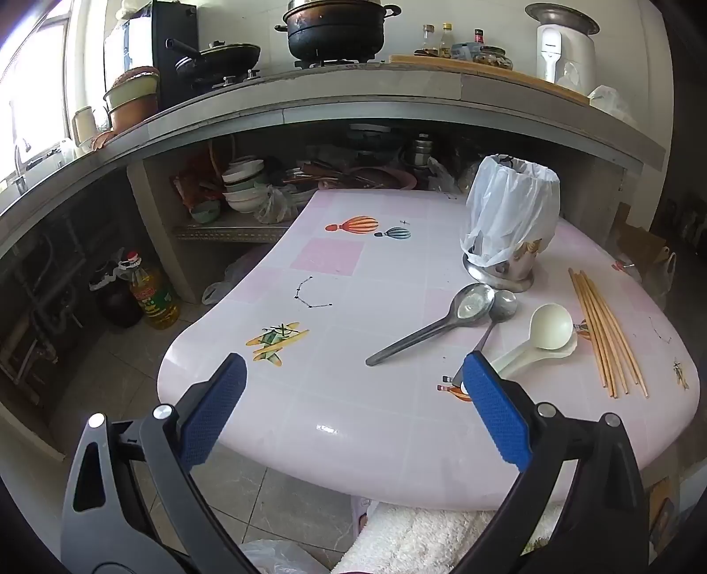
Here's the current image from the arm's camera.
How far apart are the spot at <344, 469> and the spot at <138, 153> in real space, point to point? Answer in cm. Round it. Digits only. 99
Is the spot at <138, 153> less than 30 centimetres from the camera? no
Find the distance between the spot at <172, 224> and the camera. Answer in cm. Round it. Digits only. 84
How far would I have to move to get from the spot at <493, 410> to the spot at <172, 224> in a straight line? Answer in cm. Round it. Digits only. 109
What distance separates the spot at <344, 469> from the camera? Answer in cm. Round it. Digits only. 17
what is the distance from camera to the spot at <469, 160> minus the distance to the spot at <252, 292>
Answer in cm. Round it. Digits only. 43
